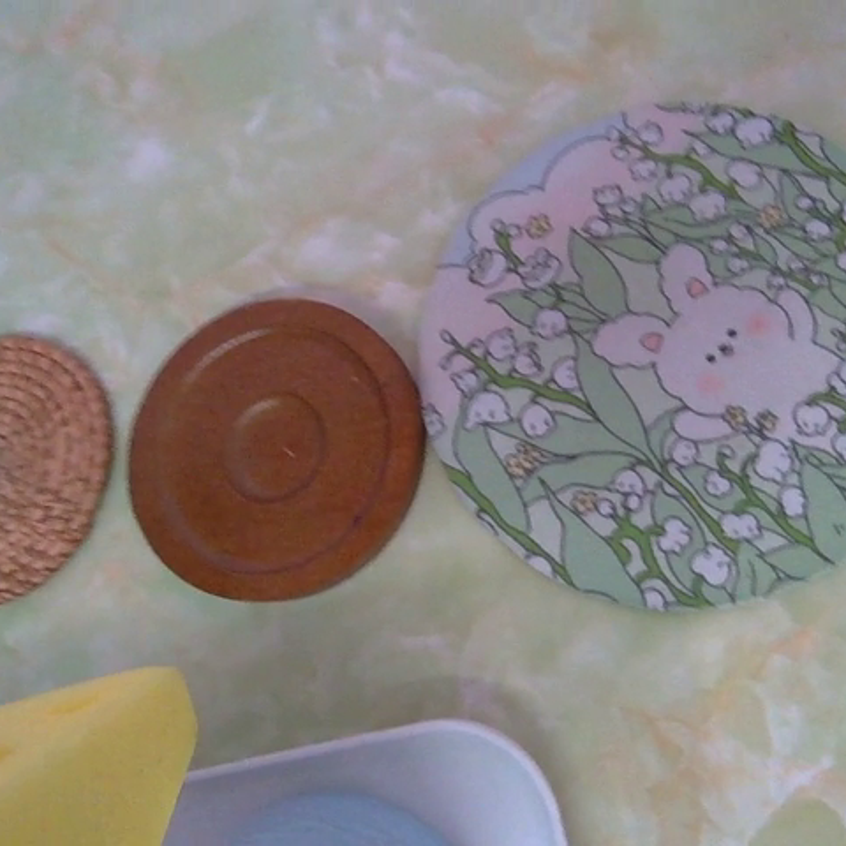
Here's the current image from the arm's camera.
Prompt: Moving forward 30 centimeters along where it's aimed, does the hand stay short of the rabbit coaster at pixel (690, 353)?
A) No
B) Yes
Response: A) No

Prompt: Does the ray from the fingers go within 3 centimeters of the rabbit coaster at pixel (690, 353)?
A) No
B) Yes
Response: A) No

